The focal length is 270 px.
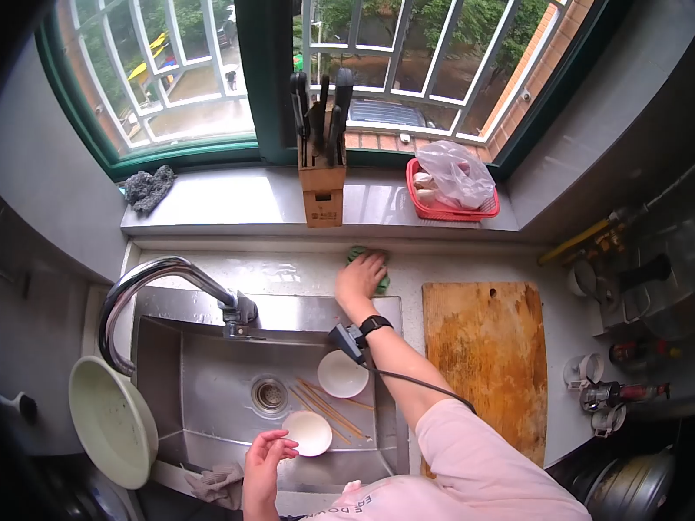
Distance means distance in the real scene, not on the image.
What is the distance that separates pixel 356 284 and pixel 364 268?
2.13 inches

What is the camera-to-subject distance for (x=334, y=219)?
0.491 m

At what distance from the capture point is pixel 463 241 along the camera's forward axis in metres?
0.572

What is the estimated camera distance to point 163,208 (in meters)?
0.513

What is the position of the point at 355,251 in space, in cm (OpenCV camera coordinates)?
(1.6, -1.9, 56.2)

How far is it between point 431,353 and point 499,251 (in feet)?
1.042

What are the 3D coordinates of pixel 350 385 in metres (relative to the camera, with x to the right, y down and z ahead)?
(0.002, 0.337, 0.663)

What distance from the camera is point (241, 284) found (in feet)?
1.846

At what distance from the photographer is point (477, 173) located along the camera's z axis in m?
0.376

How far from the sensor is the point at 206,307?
1.764ft

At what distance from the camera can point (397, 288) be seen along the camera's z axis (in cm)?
57.8

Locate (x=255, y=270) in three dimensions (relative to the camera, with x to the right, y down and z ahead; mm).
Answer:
(-211, 23, 588)

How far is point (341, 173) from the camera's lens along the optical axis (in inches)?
14.73

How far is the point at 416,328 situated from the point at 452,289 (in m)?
0.117

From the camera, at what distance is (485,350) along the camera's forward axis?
490mm

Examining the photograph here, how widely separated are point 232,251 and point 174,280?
0.555 feet
